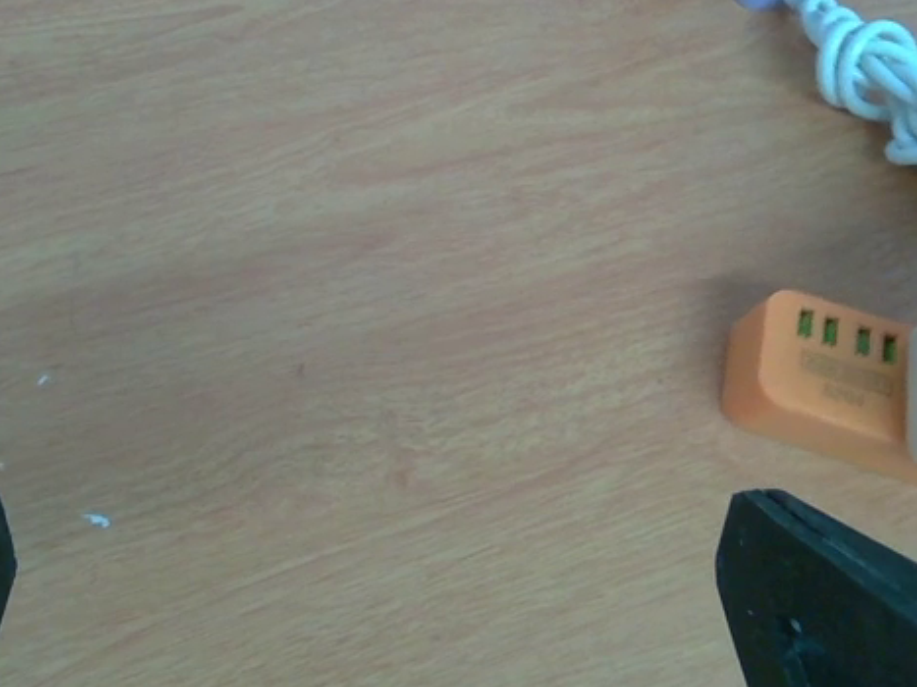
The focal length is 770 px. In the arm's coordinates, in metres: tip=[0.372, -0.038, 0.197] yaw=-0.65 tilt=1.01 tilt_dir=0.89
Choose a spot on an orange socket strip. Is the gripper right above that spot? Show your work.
Orange socket strip: pixel (813, 369)
Where the gripper would land: (339, 657)
Error right in the image ≈ 0.172 m
Error up in the image ≈ 0.096 m
Image right, in the arm's axes = (cos(yaw), sin(yaw)) = (cos(-0.65), sin(-0.65)) = (0.796, -0.605)
Image up, in the arm's axes = (-sin(yaw), cos(yaw)) = (0.605, 0.796)
Move = error right × image right + error up × image up = 0.172 × (0.796, -0.605) + 0.096 × (0.605, 0.796) = (0.195, -0.028) m
Target = tip + move = (0.372, -0.038) + (0.195, -0.028) = (0.567, -0.066) m
Distance to move = √(0.195² + (-0.028)²) = 0.197 m
Lined up (within 0.02 m)? 0.197 ≥ 0.02, so no
